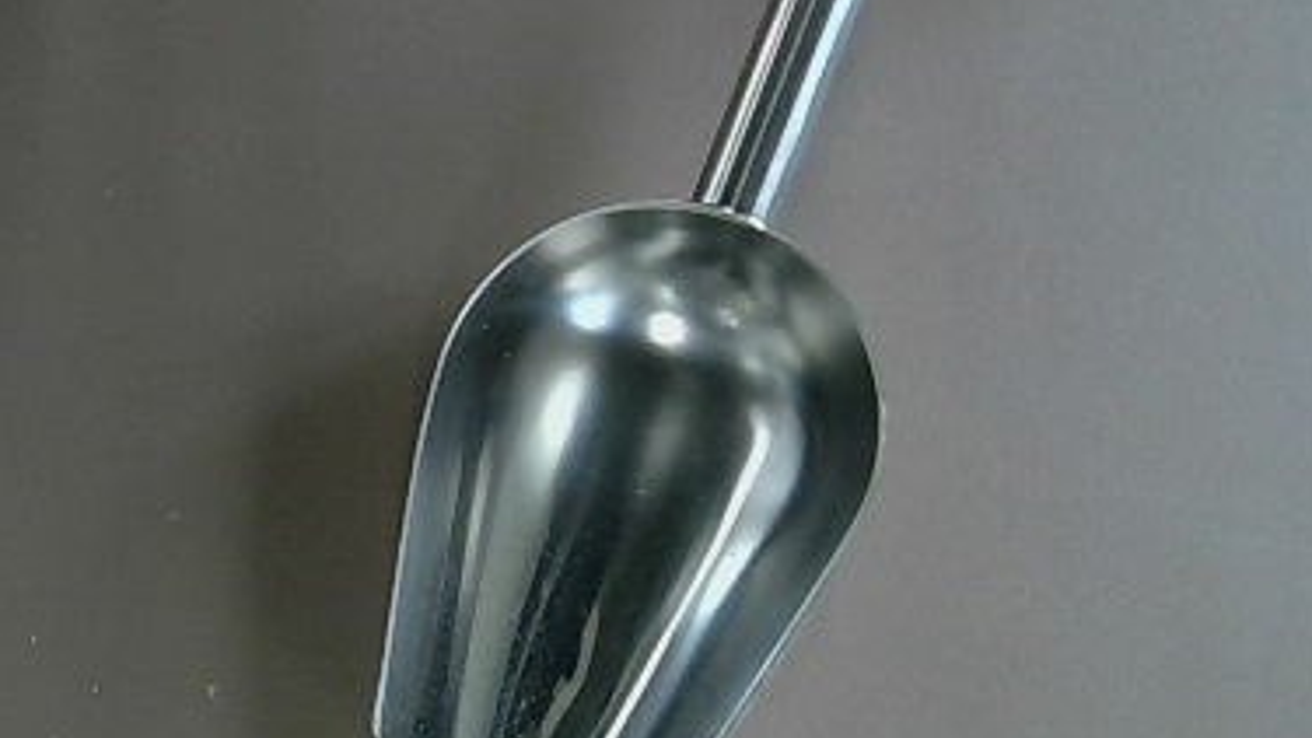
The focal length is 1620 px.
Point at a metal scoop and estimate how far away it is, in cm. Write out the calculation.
Pixel: (631, 561)
Edges: (523, 246), (868, 361)
Apparent size = sqrt((868 - 523)**2 + (361 - 246)**2) = 364 px
True size ~ 7.8 cm
Depth = focal length * true size / apparent size = 1620 * 7.8 / 364 = 34.7 cm
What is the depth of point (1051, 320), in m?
0.392
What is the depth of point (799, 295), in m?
0.348
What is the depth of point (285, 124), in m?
0.388
